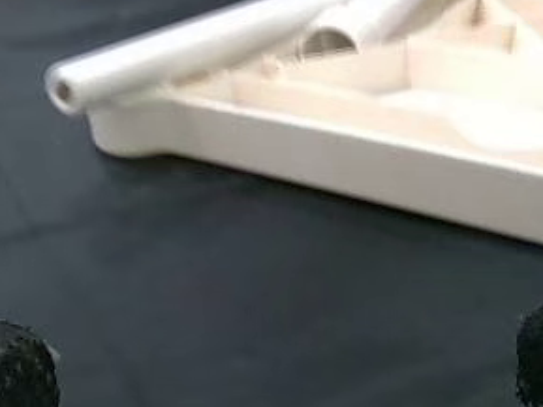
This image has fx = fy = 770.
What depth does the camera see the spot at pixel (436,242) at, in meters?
It's 0.338 m away.
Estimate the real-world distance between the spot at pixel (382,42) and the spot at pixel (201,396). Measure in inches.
Around 13.1 in.
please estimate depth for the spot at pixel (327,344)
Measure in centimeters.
It's roughly 27.2 cm from the lens.
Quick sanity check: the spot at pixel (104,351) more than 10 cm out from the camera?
Yes
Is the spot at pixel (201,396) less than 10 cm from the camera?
No
